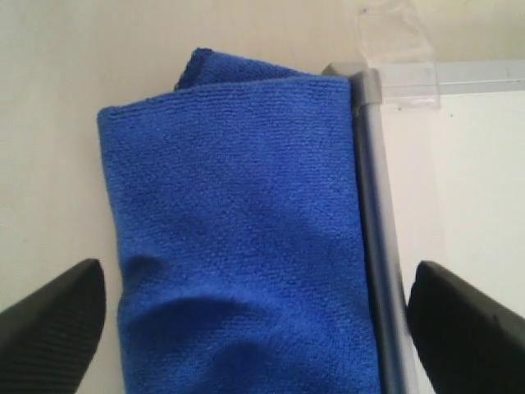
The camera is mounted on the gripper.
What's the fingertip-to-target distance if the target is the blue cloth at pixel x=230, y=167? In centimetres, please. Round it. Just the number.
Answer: 4
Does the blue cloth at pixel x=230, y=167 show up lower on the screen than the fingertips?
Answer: no
